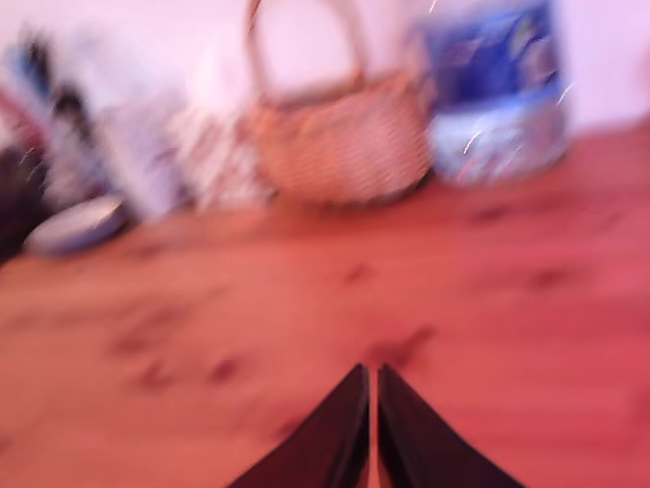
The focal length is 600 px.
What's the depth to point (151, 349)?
0.520 m
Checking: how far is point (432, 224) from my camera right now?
0.587 m
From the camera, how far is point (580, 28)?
0.660 m
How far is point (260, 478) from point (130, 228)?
0.827 m
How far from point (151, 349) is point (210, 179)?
0.348 m
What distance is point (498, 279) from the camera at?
0.459 m
